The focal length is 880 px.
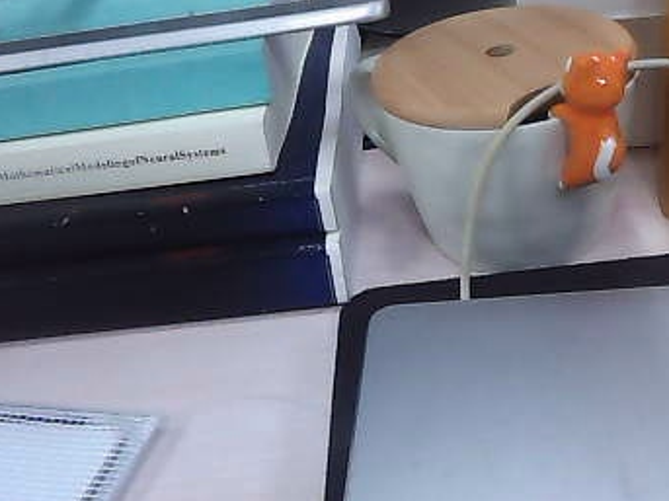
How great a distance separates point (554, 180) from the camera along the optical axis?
0.319 meters

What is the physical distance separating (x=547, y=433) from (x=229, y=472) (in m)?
0.106

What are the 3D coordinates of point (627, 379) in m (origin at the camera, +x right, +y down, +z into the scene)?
(0.087, 0.038, 0.260)

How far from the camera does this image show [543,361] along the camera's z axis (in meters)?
0.273

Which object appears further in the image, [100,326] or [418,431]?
[100,326]

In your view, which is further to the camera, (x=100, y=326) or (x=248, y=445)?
(x=100, y=326)

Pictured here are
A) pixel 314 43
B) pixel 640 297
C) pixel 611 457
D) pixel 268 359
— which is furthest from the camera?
pixel 314 43

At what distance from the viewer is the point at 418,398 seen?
10.62 inches

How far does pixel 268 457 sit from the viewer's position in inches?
11.65

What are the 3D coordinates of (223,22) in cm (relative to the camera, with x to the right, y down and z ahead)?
(-4.5, -9.2, 36.1)

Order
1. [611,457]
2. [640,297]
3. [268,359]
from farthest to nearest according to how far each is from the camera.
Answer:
1. [268,359]
2. [640,297]
3. [611,457]

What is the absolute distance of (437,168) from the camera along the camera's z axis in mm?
328

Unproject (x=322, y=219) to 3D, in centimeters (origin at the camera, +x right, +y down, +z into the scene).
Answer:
(-0.5, -1.2, 35.1)

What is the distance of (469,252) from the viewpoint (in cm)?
34.1

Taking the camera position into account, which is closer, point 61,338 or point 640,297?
point 640,297

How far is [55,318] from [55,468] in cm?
8.0

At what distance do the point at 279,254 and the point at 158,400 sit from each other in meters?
0.072

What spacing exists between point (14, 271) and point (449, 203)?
0.180 meters

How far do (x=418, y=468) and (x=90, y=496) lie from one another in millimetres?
115

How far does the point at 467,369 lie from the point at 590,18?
162mm

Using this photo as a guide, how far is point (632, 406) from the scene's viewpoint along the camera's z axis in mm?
251

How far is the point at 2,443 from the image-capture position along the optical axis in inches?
12.78

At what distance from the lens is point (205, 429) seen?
312 mm
